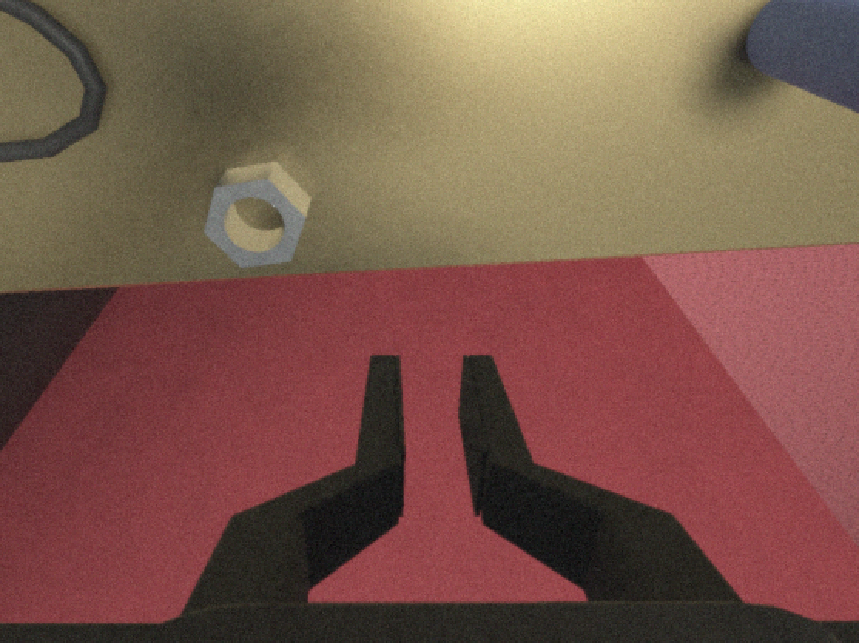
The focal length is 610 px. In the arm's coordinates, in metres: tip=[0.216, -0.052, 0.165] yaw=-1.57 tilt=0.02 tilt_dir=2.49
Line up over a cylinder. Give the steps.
Cylinder: at (819, 43)
Where the gripper would land: (414, 210)
Gap right in the image ≈ 0.083 m
Gap up in the image ≈ 0.053 m
Image right, in the arm's axes = (cos(yaw), sin(yaw)) = (cos(-1.57), sin(-1.57)) = (0.001, -1.000)
Image up, in the arm's axes = (-sin(yaw), cos(yaw)) = (1.000, 0.001)
Move = gap right * image right + gap up * image up = 0.083 * (0.001, -1.000) + 0.053 * (1.000, 0.001) = (0.053, -0.083) m
New position = tip + move = (0.216, -0.052) + (0.053, -0.083) = (0.269, -0.135) m
Length of the move = sqrt(0.053^2 + (-0.083)^2) = 0.098 m
Lined up before moving (within 0.02 m)? 0.098 >= 0.02, so no
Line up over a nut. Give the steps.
Nut: at (245, 236)
Where the gripper would land: (414, 210)
Gap right in the image ≈ -0.050 m
Gap up in the image ≈ -0.006 m
Image right, in the arm's axes = (cos(yaw), sin(yaw)) = (cos(-1.57), sin(-1.57)) = (0.001, -1.000)
Image up, in the arm's axes = (-sin(yaw), cos(yaw)) = (1.000, 0.001)
Move = gap right * image right + gap up * image up = -0.050 * (0.001, -1.000) + (-0.006) * (1.000, 0.001) = (-0.006, 0.050) m
New position = tip + move = (0.216, -0.052) + (-0.006, 0.050) = (0.210, -0.002) m
Length of the move = sqrt((-0.006)^2 + 0.050^2) = 0.050 m
Lined up before moving (within 0.02 m)? 0.050 >= 0.02, so no
